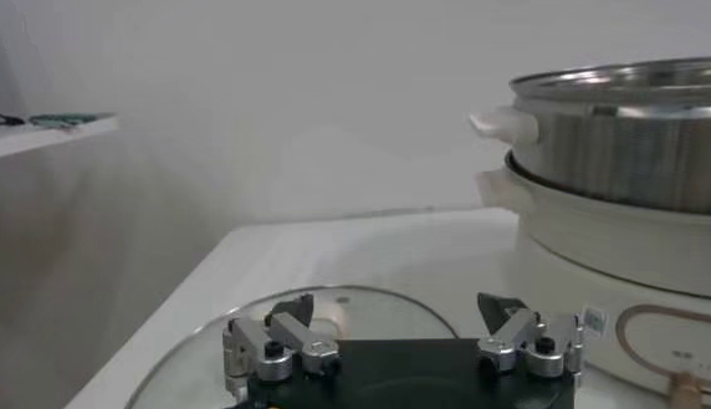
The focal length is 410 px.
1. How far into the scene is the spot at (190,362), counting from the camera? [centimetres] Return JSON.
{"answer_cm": 38.6}
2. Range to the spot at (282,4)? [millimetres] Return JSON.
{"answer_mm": 600}
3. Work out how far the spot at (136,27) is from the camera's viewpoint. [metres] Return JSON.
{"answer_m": 0.630}
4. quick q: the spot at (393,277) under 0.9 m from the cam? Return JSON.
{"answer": true}
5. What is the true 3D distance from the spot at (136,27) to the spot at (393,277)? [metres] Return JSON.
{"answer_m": 0.536}
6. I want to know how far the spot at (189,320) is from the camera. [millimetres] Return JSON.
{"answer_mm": 459}
